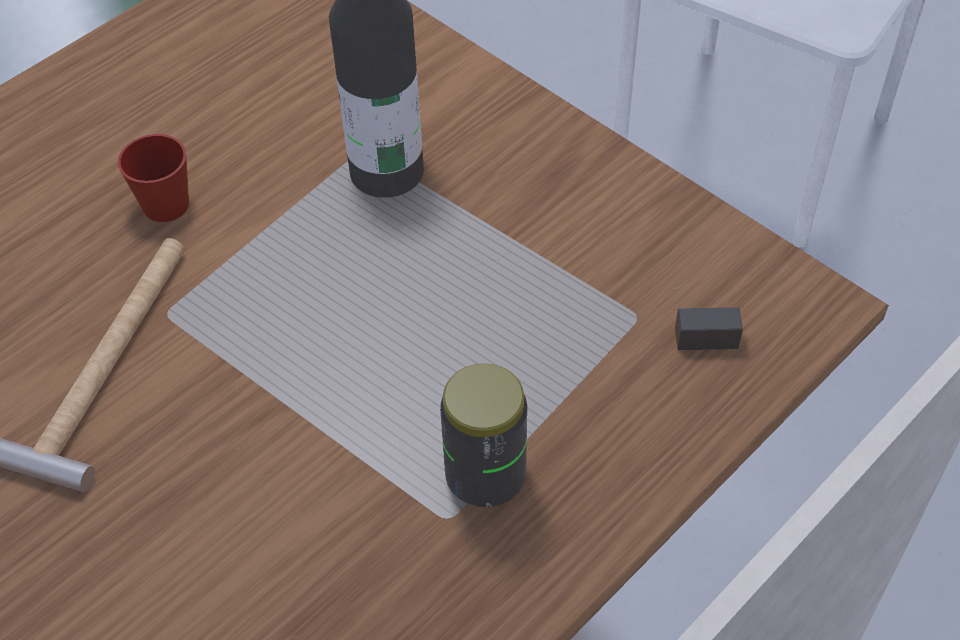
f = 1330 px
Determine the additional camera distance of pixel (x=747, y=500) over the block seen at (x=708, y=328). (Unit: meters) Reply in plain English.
The front-to-back separation from the block seen at (x=708, y=328) back to pixel (x=747, y=500) is 0.7 meters.
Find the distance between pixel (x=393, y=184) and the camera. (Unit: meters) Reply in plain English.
Pixel (x=393, y=184) has a depth from the camera of 1.5 meters.
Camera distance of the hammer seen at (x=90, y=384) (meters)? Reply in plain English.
The camera is separated from the hammer seen at (x=90, y=384) by 1.4 meters.
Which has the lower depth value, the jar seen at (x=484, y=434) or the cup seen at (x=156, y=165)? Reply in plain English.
In this photo, of the jar seen at (x=484, y=434) and the cup seen at (x=156, y=165), the one closer to the camera is the jar.
